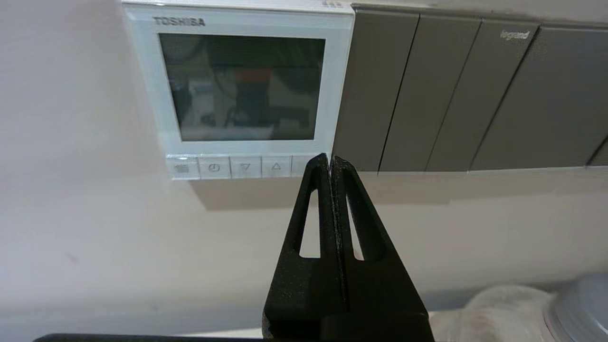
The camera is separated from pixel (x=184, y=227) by 0.214 meters.
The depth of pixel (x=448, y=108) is 0.158 meters.
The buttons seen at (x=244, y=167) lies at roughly 0.164 meters from the camera.
